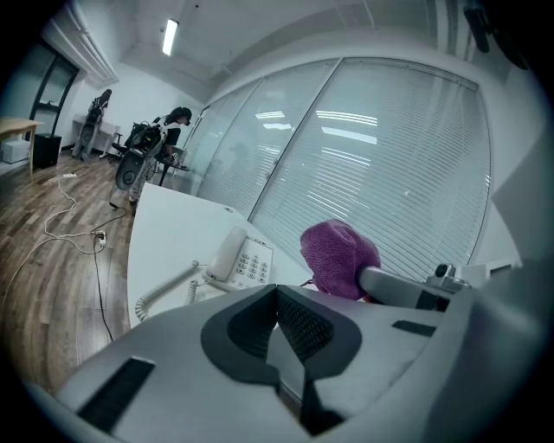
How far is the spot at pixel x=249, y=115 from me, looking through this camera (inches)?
about 46.5 in
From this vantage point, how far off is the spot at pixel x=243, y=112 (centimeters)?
about 128.2 cm
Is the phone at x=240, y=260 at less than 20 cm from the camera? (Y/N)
N
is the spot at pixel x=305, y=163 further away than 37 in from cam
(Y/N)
N
